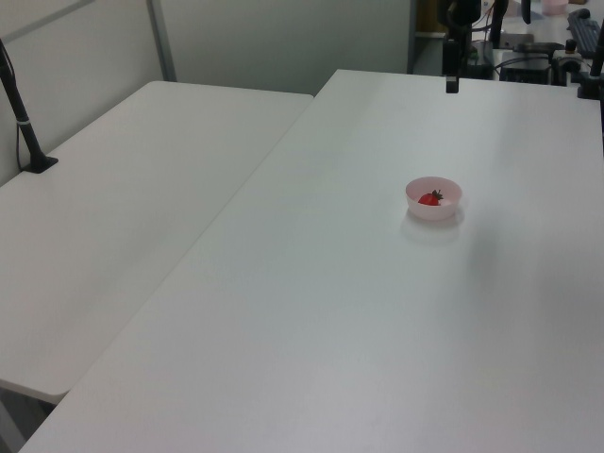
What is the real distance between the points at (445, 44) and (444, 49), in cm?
0.8
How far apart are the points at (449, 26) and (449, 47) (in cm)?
4.0
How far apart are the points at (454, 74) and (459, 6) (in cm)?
10.8
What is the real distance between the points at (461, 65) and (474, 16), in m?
0.137
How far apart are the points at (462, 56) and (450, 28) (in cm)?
5.2
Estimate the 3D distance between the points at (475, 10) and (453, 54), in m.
0.077
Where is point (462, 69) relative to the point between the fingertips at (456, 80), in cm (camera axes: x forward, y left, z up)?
2.7, -2.0, 2.8
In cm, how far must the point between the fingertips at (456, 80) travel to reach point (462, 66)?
4.5
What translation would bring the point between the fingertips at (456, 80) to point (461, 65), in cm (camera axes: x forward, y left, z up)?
2.3, -1.7, 3.4
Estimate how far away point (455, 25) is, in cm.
96.4
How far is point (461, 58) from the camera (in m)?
0.990
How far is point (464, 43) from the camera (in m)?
0.989
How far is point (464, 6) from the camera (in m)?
0.942
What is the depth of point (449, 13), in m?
0.957
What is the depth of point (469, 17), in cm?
95.5
